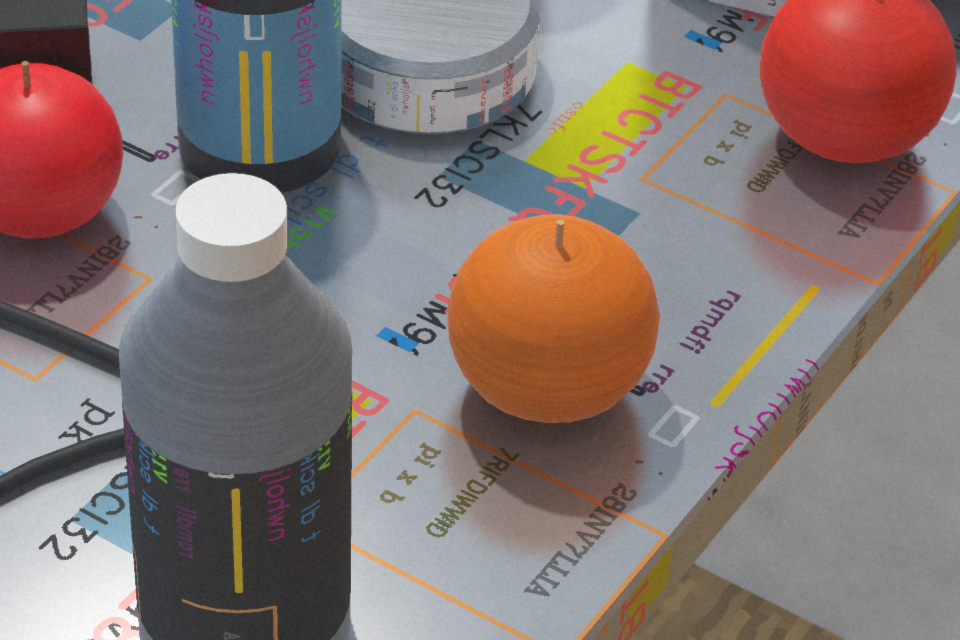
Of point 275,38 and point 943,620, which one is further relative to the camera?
point 943,620

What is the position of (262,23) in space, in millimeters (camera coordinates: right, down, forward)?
(-76, -104, 960)

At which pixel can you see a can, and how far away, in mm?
(436,62), 1019 mm

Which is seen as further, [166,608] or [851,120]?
[851,120]

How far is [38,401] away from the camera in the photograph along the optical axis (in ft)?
3.054

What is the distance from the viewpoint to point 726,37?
1.094 meters

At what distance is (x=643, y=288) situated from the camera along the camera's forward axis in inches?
35.64

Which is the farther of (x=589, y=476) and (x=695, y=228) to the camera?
(x=695, y=228)

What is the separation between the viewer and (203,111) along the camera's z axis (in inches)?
39.15

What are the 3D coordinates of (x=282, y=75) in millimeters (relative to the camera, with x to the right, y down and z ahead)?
(-70, -87, 978)

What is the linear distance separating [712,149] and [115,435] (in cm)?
26.7

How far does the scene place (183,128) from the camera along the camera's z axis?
1.012 metres

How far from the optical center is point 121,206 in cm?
100.6

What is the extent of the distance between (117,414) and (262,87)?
0.438 feet

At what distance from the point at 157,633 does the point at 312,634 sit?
0.155 ft

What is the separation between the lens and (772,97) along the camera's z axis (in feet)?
3.342

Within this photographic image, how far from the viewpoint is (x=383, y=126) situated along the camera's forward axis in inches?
40.88

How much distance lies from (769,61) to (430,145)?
13.1cm
